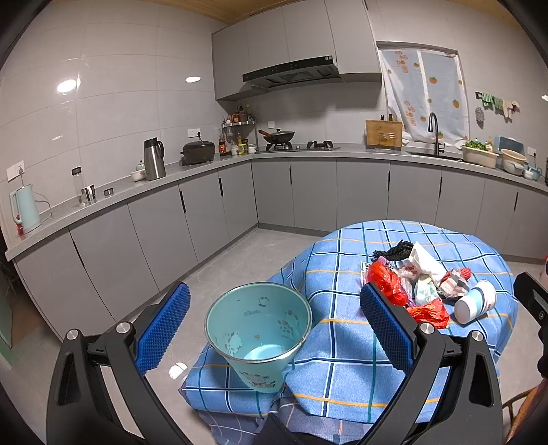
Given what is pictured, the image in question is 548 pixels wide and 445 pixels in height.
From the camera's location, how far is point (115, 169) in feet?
4.28

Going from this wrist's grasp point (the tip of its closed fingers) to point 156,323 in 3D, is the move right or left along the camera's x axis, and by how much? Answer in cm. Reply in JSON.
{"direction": "left", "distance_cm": 5.2}

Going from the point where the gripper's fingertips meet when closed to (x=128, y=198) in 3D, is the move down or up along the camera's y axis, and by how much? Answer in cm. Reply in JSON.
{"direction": "up", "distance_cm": 18.2}

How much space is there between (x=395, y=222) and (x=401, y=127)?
4.726 feet

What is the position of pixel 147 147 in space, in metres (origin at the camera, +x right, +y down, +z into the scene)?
(-0.784, -0.477, 1.072)

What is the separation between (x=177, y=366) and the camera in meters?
0.81

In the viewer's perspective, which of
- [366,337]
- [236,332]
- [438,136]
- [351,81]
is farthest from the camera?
[351,81]

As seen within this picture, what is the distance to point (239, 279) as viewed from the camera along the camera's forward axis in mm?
1483

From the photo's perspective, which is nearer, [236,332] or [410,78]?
[236,332]

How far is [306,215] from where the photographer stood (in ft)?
6.24

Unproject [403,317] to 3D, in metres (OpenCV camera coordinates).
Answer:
(0.058, 0.041, 0.075)

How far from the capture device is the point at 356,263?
0.50 meters

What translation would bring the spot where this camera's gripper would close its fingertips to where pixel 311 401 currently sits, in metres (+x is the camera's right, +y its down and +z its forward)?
(0.057, 0.235, 0.105)

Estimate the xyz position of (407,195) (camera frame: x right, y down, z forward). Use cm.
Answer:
(102.1, -22.8, 138.0)

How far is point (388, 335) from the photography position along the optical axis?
0.08 meters

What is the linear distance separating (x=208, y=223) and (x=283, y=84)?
67.56 inches

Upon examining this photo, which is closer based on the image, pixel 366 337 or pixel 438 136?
pixel 366 337

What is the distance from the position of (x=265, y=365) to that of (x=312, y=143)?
1886 mm

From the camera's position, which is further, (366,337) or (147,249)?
(147,249)

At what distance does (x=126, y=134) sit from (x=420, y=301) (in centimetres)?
201.5

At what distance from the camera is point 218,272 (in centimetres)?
156.6

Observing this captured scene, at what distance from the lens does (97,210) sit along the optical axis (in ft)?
2.63

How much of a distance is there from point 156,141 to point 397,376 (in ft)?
4.83

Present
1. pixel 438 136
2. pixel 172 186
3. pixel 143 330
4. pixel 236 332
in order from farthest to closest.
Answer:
pixel 438 136
pixel 172 186
pixel 236 332
pixel 143 330

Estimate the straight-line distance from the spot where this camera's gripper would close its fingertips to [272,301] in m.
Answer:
0.40

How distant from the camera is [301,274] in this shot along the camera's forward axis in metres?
0.54

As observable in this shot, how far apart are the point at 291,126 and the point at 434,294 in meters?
2.23
